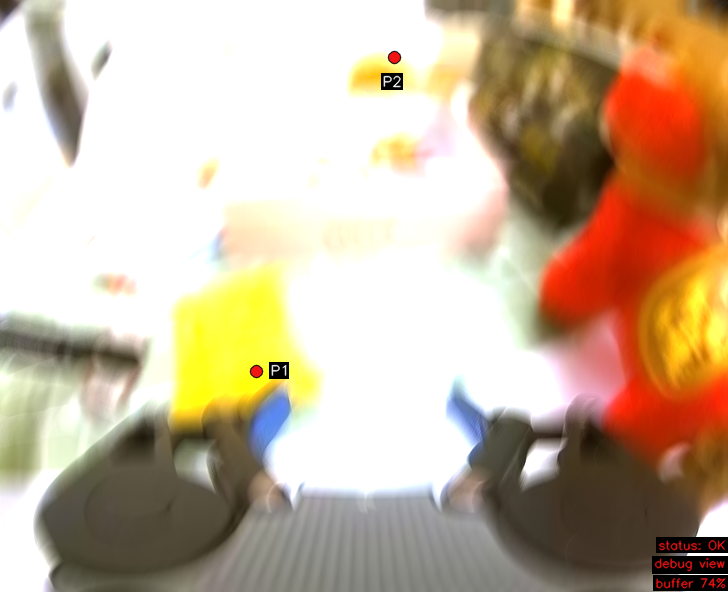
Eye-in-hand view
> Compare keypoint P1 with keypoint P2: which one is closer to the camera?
keypoint P1
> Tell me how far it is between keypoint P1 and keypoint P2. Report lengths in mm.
427
